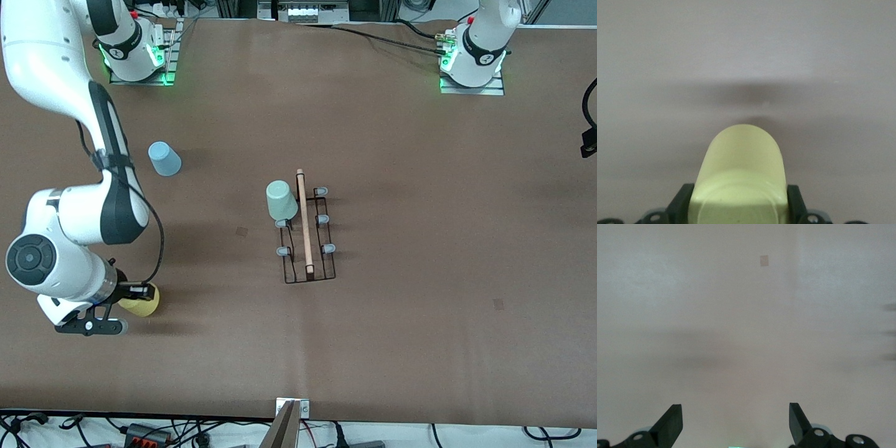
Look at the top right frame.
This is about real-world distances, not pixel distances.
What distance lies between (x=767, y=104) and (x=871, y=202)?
199mm

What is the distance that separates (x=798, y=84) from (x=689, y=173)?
18.6 centimetres

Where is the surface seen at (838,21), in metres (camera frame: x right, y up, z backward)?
(0.114, 0.112, -0.279)

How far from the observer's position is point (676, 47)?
293 millimetres

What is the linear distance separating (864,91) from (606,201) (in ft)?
1.24

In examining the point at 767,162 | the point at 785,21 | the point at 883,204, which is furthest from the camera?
the point at 883,204

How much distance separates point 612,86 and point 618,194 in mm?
148

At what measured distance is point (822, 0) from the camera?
0.28 metres

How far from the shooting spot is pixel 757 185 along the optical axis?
0.410ft

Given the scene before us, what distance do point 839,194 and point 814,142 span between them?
83 millimetres

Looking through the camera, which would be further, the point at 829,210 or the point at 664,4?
the point at 829,210

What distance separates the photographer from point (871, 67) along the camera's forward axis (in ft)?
0.93

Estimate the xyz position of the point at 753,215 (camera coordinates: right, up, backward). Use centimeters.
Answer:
(0.4, -5.6, -12.5)

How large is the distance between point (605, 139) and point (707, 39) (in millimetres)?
191

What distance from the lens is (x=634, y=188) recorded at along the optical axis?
1.055 ft

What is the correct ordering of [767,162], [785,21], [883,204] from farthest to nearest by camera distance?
[883,204], [785,21], [767,162]

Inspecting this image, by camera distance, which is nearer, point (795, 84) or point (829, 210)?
point (795, 84)

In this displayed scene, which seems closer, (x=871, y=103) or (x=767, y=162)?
(x=767, y=162)

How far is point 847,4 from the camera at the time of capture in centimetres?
27.5

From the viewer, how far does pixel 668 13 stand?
0.944 feet

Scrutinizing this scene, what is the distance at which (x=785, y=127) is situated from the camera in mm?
300

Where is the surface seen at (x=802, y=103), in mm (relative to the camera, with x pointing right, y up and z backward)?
(73, 11, -295)

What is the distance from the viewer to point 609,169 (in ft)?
1.05
